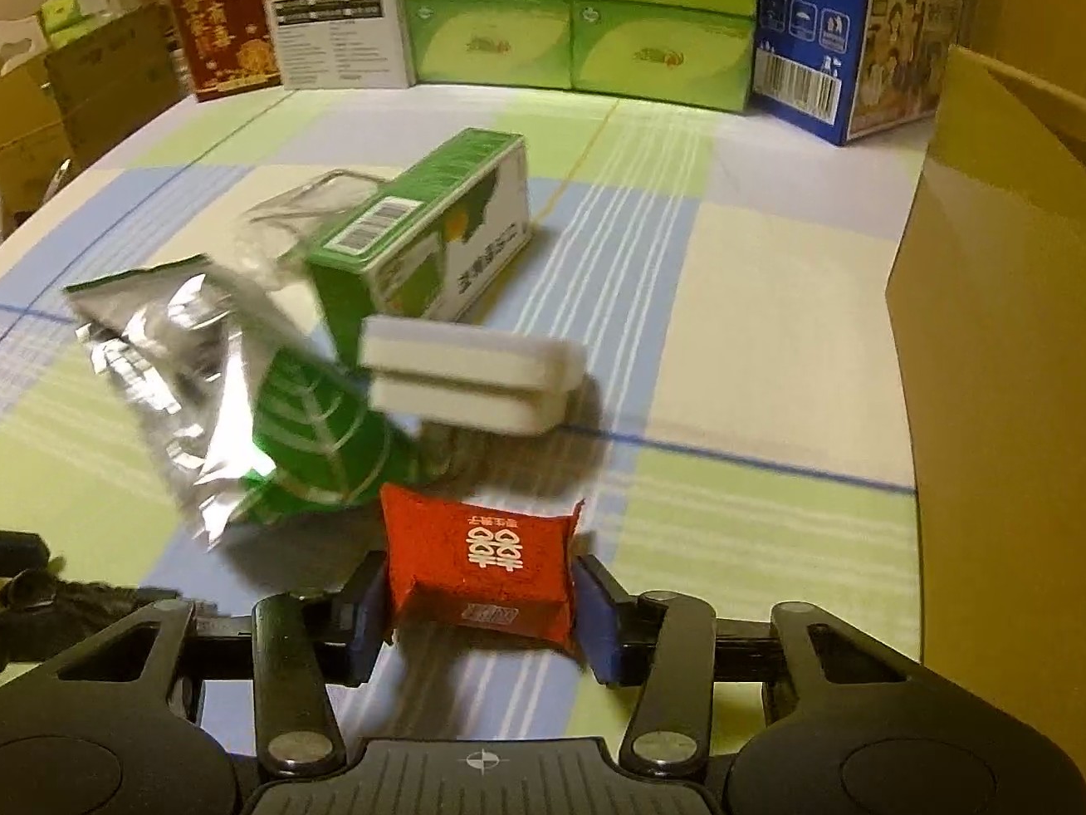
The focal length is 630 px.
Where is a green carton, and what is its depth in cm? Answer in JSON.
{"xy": [426, 244], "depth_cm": 21.4}
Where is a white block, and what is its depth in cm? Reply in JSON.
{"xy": [476, 377], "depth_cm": 16.9}
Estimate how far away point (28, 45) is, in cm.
95.9
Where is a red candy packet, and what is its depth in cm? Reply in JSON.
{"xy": [480, 564], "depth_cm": 13.3}
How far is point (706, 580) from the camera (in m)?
0.17
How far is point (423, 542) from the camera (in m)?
0.13
